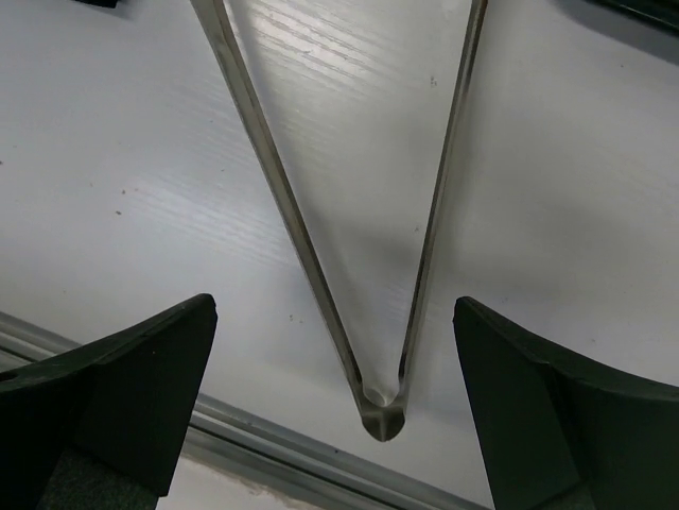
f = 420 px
Is distance camera to the spot at pixel (x=58, y=372) smaller than 20cm? Answer: yes
Give me the depth of the spot at pixel (x=192, y=124). (in cm) Answer: Approximately 18.5cm.
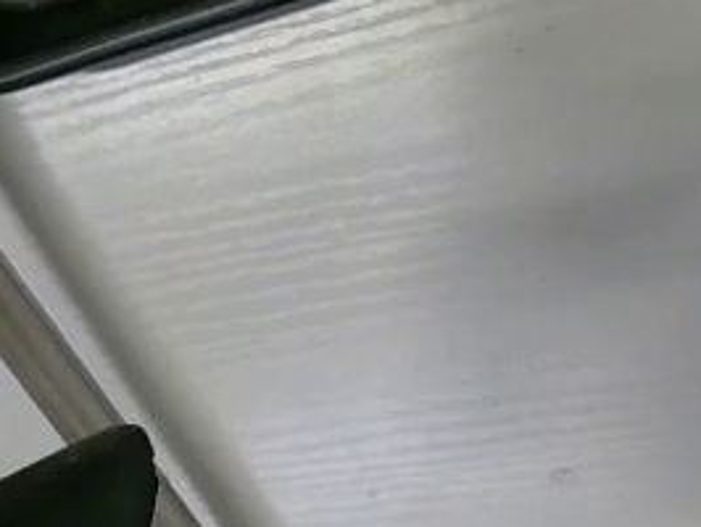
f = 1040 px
Is distance camera to the spot at pixel (x=565, y=320) smaller than 30cm? Answer: yes
Give me the depth of the spot at pixel (x=122, y=59). (in cm) Answer: Approximately 23.7cm.
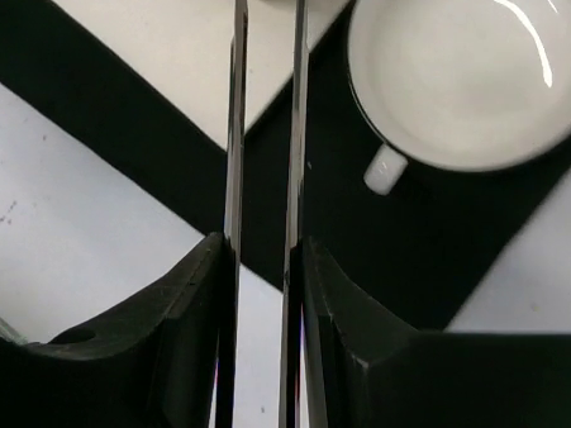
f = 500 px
Is distance camera to the spot at pixel (x=180, y=177) smaller than 20cm? Answer: no
Give me the depth of the spot at pixel (x=87, y=302). (in cm) Answer: Approximately 35.3cm.
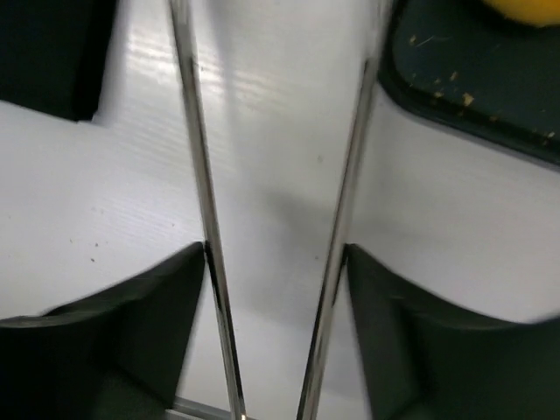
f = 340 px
Is distance camera to the spot at pixel (x=289, y=308) smaller than 56cm? Answer: yes
Give me the depth of the spot at pixel (x=276, y=47). (in cm) Answer: Approximately 18.8cm.
